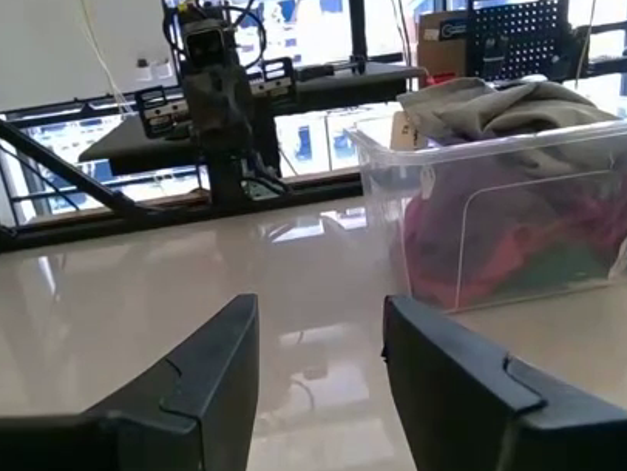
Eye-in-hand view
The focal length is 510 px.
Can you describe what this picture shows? A gripper's two dark jaws point across a shiny pale surface toward a clear plastic bin of fabric, with black robotic equipment and bright windows behind.
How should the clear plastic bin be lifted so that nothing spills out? Keep it level, supporting both sides.
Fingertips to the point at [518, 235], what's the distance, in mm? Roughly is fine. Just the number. 356
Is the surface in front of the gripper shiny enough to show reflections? Yes, light is reflected on the glossy surface.
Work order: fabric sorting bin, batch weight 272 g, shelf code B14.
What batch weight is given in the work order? 272 g
